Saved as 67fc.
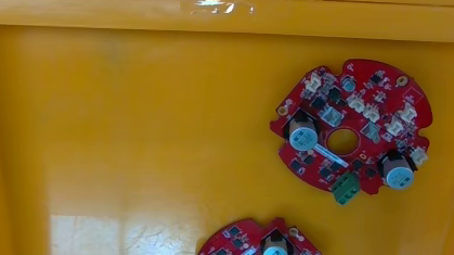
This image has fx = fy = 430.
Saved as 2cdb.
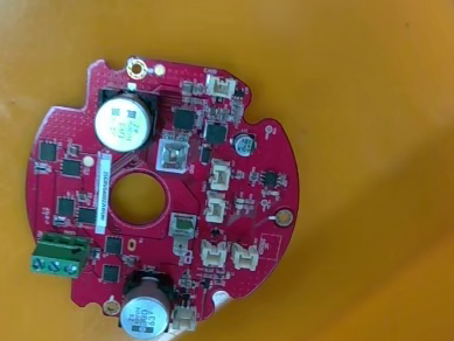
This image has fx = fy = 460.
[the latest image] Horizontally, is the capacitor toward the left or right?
left
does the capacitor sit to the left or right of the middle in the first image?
right
